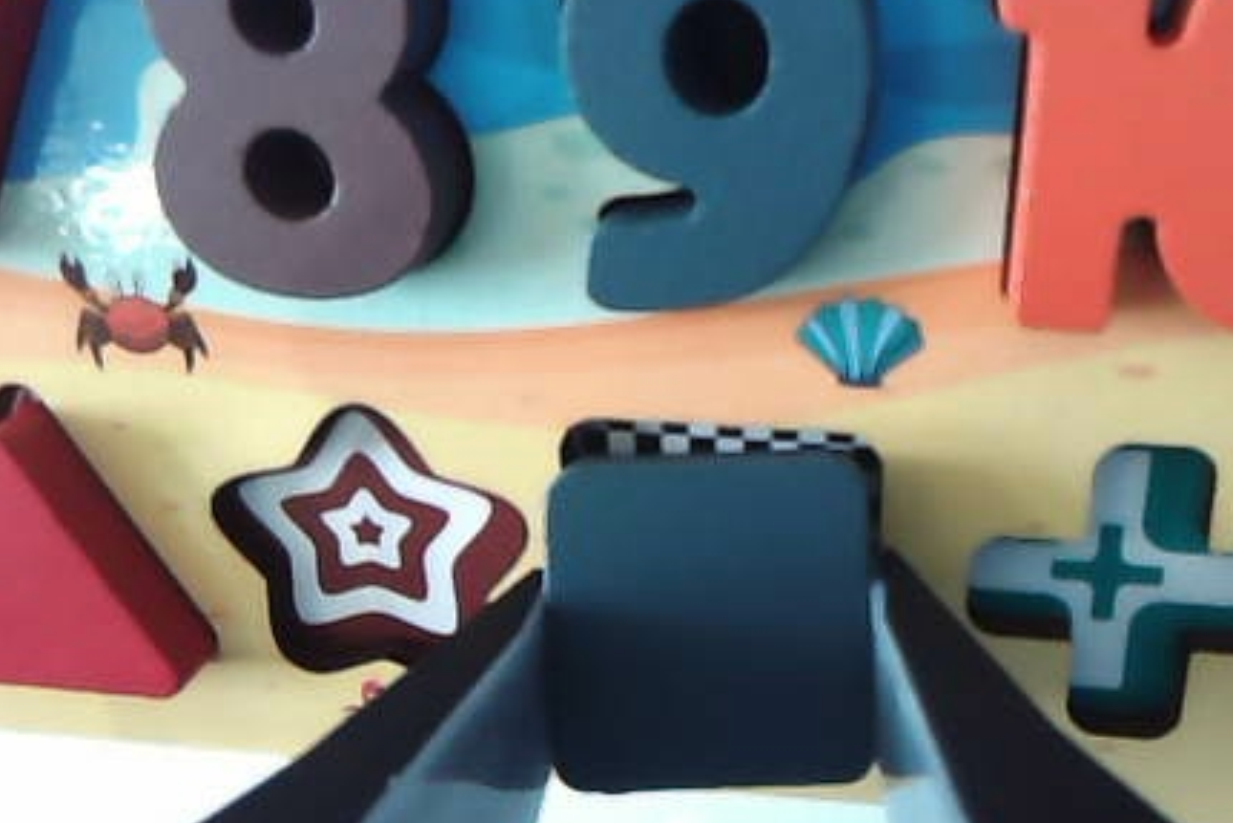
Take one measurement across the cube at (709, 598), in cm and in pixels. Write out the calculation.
Real size ≈ 3.0 cm
Opposite edges: (706, 456), (714, 782)
Size in the image = √((714 − 706)² + (782 − 456)²) = 326 px
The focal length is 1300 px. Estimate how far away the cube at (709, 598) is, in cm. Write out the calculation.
Distance from the camera = focal length × real size ÷ size in the image = 1300 × 3.0 ÷ 326 = 12.0 cm
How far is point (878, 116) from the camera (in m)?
0.12
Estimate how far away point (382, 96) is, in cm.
11.4
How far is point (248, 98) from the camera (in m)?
0.12
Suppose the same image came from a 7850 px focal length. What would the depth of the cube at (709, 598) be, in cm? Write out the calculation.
Distance from the camera = focal length × real size ÷ size in the image = 7850 × 3.0 ÷ 326 = 72.2 cm
